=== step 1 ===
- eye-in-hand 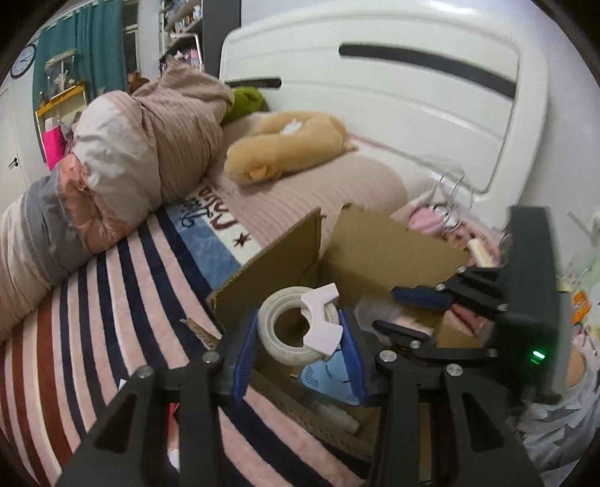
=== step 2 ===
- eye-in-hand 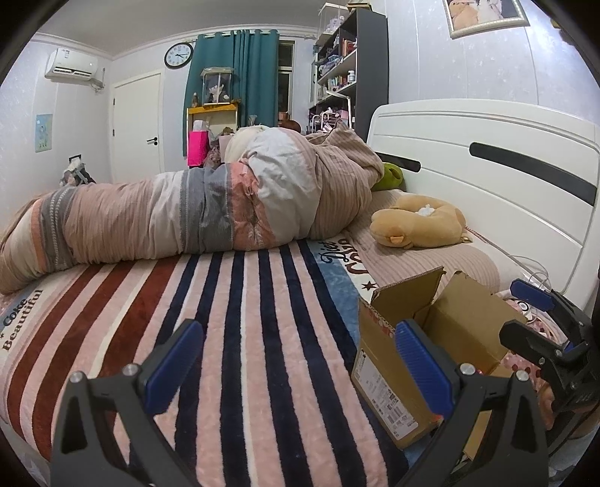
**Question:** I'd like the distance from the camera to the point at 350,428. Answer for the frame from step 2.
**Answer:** 23.5 cm

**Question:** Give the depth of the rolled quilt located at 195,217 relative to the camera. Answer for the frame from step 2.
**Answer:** 57.2 cm

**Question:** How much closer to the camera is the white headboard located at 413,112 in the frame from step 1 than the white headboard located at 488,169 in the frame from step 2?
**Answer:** 7.8 cm

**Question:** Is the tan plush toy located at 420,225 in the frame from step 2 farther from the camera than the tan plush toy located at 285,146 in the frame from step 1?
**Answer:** Yes

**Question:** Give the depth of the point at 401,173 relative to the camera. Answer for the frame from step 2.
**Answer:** 96.5 cm

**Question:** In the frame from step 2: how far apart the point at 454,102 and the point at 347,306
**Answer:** 92.0 cm

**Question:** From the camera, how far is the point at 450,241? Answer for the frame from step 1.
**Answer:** 41.4 cm

